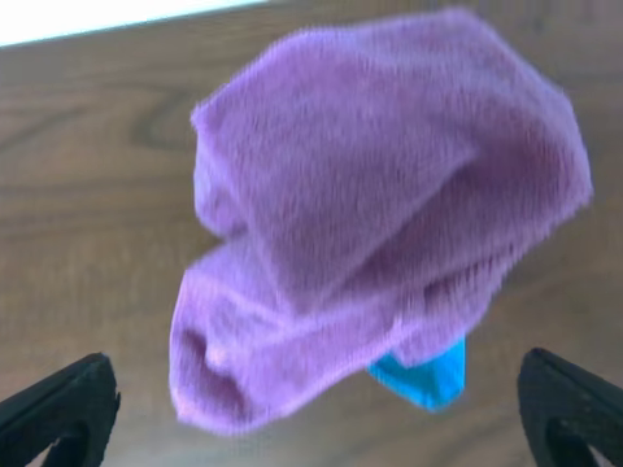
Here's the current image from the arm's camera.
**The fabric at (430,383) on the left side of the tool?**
No

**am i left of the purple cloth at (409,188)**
Yes

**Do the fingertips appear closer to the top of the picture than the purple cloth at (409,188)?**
No

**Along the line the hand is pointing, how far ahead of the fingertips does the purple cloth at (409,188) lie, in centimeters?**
9.4

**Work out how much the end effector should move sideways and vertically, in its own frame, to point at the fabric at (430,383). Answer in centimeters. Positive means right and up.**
(6.3, -9.2)

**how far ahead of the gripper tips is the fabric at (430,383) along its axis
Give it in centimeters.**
9.5

